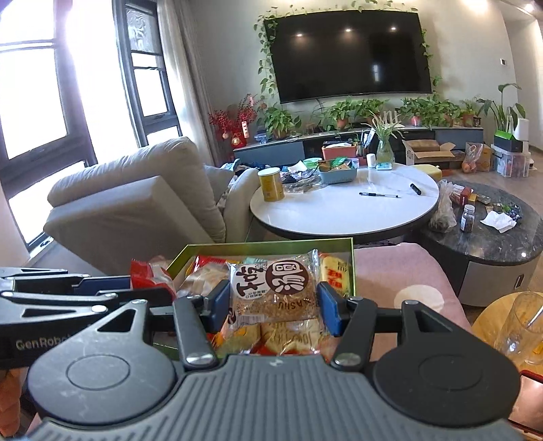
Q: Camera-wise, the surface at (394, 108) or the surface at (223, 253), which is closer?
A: surface at (223, 253)
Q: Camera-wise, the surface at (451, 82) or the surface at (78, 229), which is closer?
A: surface at (78, 229)
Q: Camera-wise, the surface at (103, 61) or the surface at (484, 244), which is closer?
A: surface at (484, 244)
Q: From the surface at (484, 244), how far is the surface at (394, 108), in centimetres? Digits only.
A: 198.0
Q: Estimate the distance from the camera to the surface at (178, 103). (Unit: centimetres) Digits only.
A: 194.5
